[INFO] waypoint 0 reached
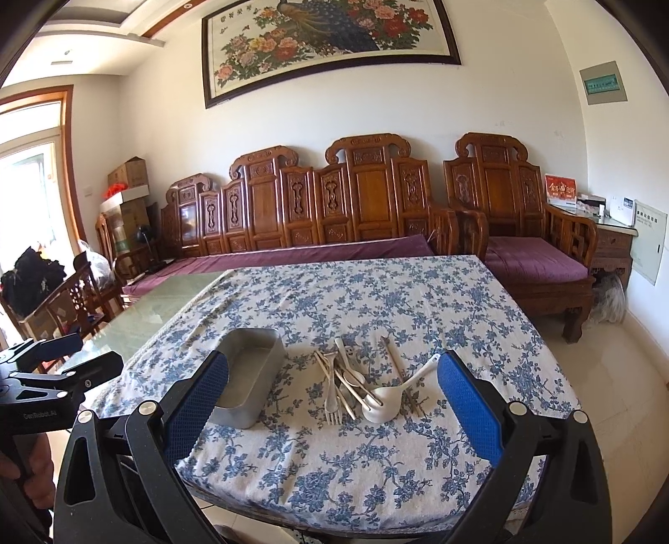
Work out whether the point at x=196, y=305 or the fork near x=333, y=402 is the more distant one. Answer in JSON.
{"estimate": "point at x=196, y=305"}

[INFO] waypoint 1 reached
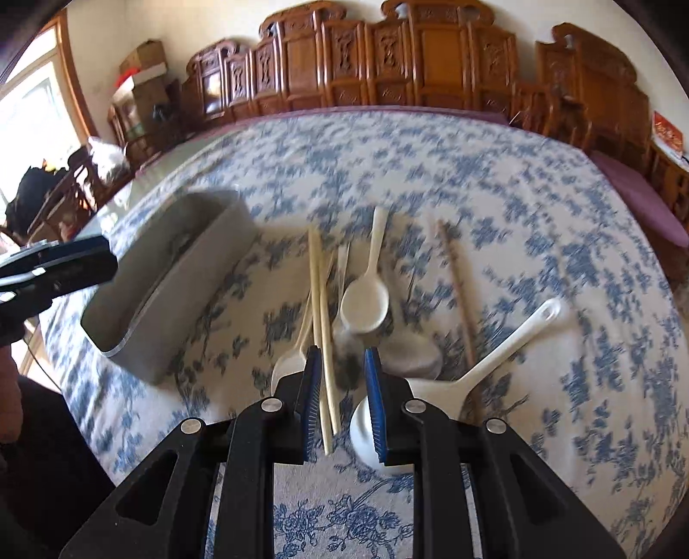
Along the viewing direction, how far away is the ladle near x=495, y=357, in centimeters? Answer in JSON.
{"estimate_cm": 15.1}

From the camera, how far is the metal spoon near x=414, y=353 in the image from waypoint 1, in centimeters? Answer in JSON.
{"estimate_cm": 15.6}

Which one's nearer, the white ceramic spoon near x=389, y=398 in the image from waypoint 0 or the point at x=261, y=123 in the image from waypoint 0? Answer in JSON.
{"estimate": "white ceramic spoon near x=389, y=398 in the image from waypoint 0"}

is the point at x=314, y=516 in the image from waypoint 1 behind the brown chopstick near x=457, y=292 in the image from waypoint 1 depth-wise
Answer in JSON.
{"estimate": false}

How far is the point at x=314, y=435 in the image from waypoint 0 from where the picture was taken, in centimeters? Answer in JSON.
{"estimate_cm": 32.3}

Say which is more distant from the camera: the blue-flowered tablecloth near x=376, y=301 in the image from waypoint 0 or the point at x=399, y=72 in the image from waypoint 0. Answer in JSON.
{"estimate": "point at x=399, y=72 in the image from waypoint 0"}

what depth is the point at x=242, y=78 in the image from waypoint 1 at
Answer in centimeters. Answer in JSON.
{"estimate_cm": 112.8}

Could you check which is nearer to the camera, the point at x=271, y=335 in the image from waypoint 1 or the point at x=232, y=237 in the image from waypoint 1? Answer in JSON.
{"estimate": "point at x=271, y=335 in the image from waypoint 1"}

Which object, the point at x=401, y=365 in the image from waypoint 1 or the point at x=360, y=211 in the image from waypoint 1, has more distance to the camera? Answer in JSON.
{"estimate": "point at x=360, y=211 in the image from waypoint 1"}

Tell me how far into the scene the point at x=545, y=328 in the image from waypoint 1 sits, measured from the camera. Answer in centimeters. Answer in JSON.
{"estimate_cm": 15.7}

